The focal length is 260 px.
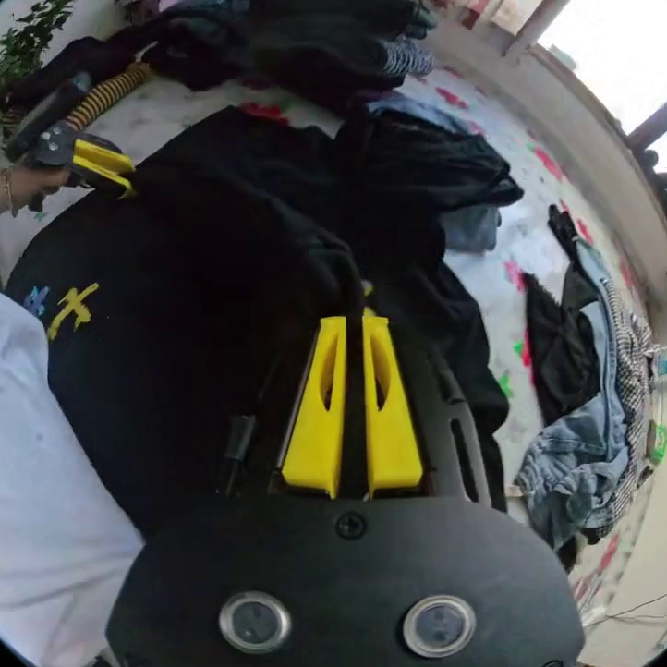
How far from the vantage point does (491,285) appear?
48.4 centimetres

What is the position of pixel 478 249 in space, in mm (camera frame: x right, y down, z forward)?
(308, -177, 481)

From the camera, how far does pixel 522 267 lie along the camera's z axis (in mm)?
532

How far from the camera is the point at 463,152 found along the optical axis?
35.7 centimetres

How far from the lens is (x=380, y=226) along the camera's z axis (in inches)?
15.85

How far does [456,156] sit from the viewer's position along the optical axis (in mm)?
354

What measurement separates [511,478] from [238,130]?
2.863 ft

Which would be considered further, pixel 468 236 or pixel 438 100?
pixel 438 100

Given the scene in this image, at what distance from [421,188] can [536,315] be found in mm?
397

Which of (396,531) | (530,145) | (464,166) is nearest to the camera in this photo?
(396,531)

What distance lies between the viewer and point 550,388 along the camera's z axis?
440 mm

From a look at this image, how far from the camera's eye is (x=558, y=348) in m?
0.46

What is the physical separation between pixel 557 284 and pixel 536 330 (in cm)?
25.5

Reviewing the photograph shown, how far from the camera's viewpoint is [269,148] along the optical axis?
41.1 centimetres

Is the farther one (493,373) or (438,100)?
(438,100)

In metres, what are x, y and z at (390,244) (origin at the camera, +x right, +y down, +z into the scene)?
(0.095, -0.149, 0.409)

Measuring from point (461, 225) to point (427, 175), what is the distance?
0.14m

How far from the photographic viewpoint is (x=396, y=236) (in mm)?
402

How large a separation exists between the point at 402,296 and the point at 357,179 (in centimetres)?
21.5

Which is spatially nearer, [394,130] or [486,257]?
[394,130]

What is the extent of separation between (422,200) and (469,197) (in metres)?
0.10

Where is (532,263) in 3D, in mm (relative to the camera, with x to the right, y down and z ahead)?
(533, -183, 552)

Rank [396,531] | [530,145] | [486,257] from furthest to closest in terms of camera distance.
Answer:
[530,145] → [486,257] → [396,531]
